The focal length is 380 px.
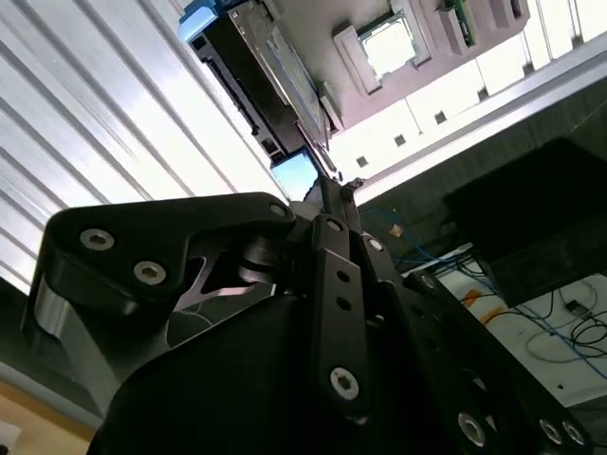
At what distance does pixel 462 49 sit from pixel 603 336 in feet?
5.843

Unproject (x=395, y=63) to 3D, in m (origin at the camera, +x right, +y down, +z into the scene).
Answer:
(0.073, -0.125, 0.290)

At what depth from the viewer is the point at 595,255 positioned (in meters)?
0.975

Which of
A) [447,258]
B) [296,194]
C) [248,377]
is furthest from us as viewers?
[447,258]

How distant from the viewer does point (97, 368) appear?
0.225 feet

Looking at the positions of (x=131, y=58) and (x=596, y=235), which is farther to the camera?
(x=596, y=235)

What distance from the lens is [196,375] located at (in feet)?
0.203

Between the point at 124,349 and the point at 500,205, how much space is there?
124.5 centimetres

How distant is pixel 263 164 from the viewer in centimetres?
35.8

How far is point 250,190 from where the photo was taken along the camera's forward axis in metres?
0.373

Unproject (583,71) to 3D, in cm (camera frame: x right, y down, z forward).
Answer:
(23.8, -13.0, 31.4)

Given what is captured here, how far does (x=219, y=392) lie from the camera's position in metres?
0.061

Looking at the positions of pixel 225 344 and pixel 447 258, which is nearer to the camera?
pixel 225 344

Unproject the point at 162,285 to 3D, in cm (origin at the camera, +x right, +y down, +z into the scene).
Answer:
(-2.7, 1.2, 7.2)

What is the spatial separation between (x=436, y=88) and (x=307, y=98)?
148mm

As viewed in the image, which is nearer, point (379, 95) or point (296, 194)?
point (296, 194)

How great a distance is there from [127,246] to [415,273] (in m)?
0.085

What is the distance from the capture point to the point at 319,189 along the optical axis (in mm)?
152

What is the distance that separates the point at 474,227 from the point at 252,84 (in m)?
1.129

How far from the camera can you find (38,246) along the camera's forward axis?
40.3cm

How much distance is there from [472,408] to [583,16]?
0.351 m

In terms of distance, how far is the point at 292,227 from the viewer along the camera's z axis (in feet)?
0.380

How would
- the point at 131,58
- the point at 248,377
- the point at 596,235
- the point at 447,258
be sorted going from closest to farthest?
1. the point at 248,377
2. the point at 131,58
3. the point at 596,235
4. the point at 447,258
